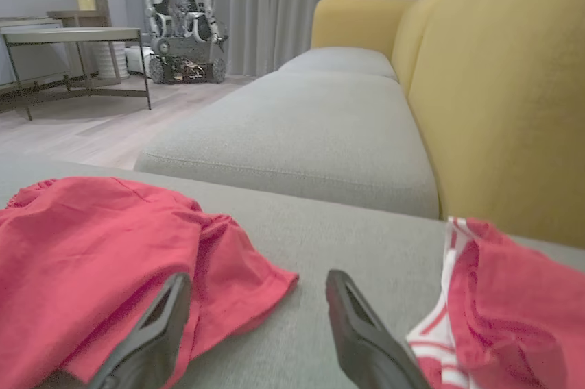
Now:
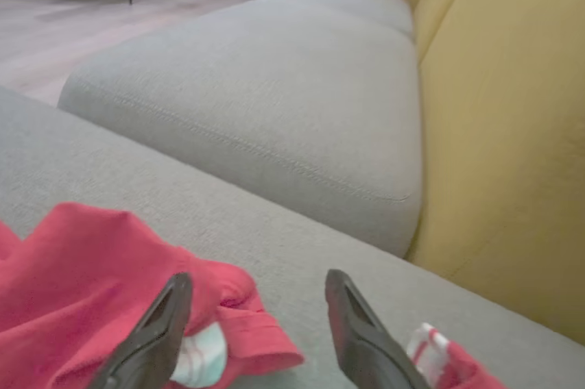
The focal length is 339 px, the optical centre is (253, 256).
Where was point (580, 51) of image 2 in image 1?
[519, 42]
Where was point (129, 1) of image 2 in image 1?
[149, 107]
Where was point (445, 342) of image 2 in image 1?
[463, 220]
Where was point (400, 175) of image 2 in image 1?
[412, 170]
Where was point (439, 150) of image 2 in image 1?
[440, 149]
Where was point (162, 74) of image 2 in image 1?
[209, 139]
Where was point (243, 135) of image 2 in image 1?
[280, 166]
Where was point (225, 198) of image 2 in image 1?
[285, 196]
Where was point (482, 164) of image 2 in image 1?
[475, 143]
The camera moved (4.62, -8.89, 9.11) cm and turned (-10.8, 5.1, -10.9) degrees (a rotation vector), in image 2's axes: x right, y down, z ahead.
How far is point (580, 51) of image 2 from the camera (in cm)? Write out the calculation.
Same point in image 1: (519, 42)
Lens distortion: too large to triangulate
Depth by eye ≈ 30.1 cm
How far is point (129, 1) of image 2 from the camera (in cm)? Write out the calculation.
Same point in image 1: (149, 107)
Lens distortion: too large to triangulate
Depth by eye ≈ 185.7 cm
